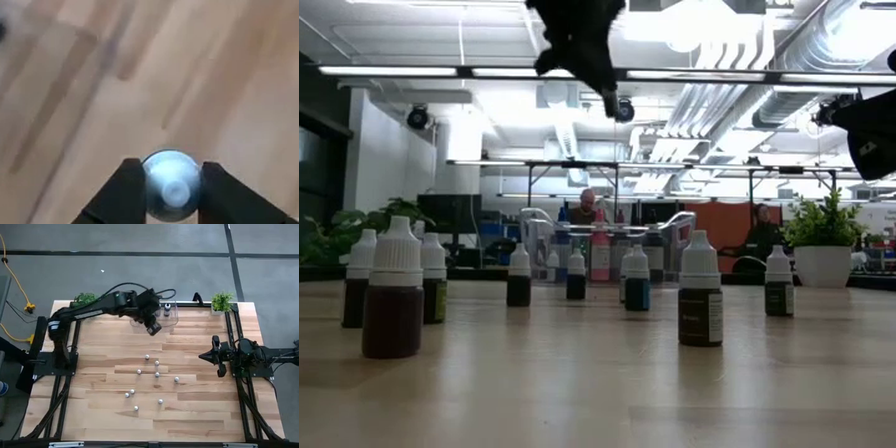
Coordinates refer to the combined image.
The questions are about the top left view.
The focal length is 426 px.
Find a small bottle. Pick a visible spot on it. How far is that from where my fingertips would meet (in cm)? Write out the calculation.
Where the fingertips would meet: at (183, 186), depth ≈ 11.0 cm
Small bottle: at (173, 186), depth ≈ 9.8 cm
Ahead = object depth - fingertip depth = 9.8 - 11.0 = -1.2 cm
Right of the fingertips ≈ -0.3 cm
Down from the fingertips ≈ -0.2 cm
Straight-line distance = sqrt(ahead^2 + right^2 + down^2) = sqrt((-1.2)^2 + (-0.3)^2 + (-0.2)^2) = 1.3 cm
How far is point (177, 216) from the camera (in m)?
0.102
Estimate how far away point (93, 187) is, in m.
0.350
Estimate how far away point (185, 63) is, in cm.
38.1
